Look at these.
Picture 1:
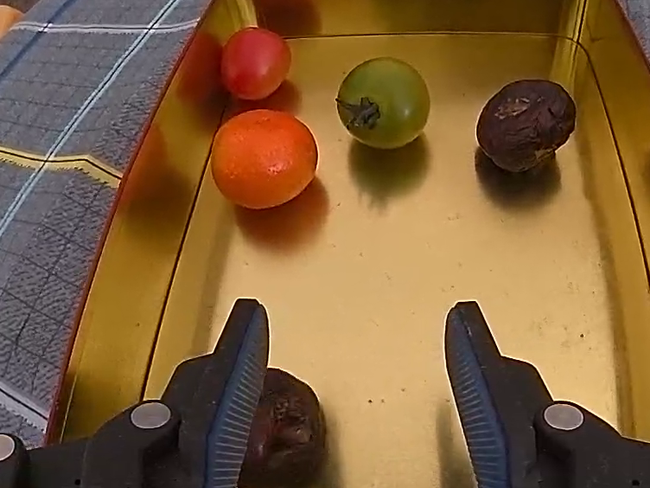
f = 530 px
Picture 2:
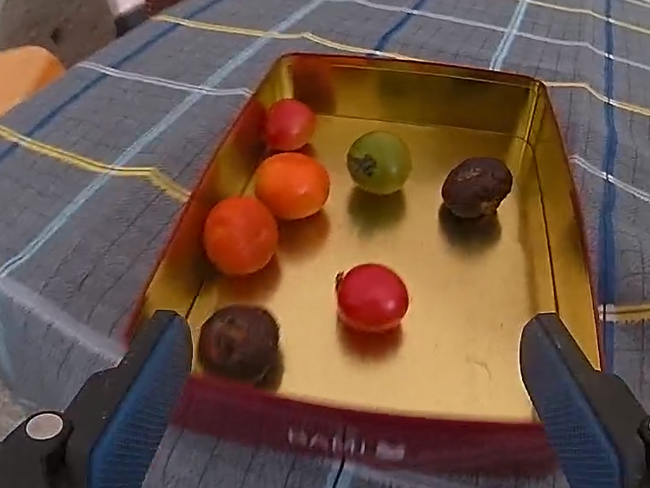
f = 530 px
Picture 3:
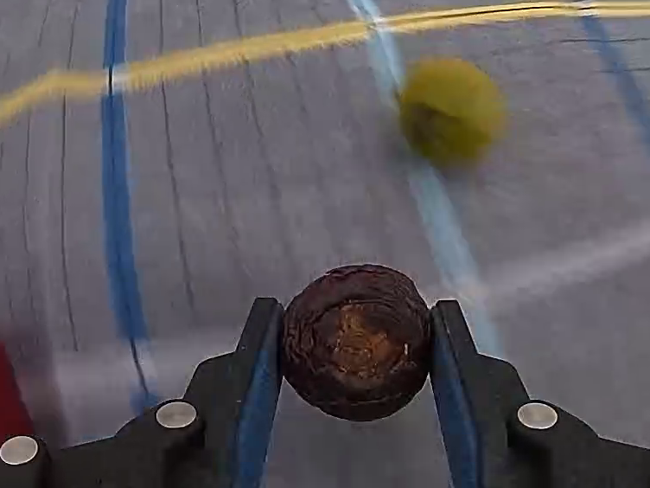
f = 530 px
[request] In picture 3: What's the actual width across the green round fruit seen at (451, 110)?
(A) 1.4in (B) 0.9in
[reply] A
